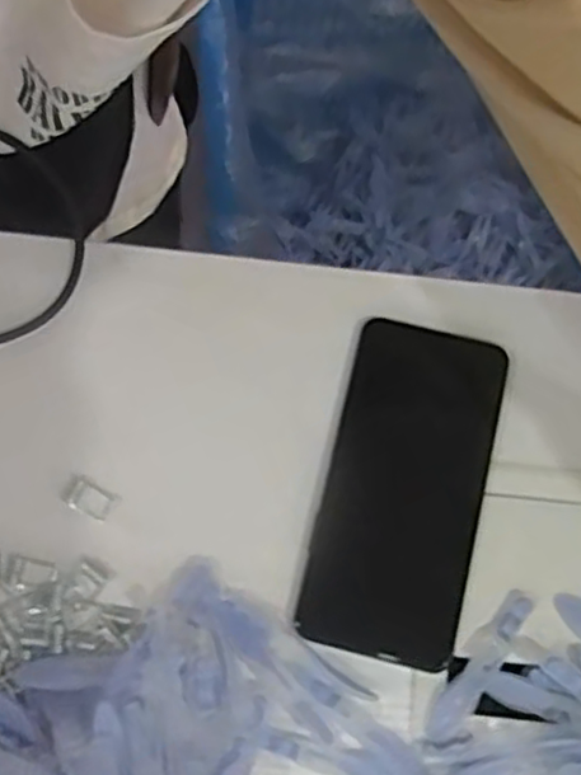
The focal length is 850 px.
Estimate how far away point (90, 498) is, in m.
0.414
